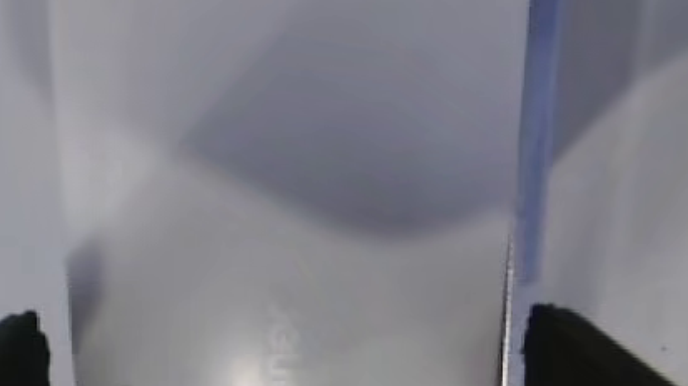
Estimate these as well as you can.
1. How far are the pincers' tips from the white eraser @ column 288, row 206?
0.025 m
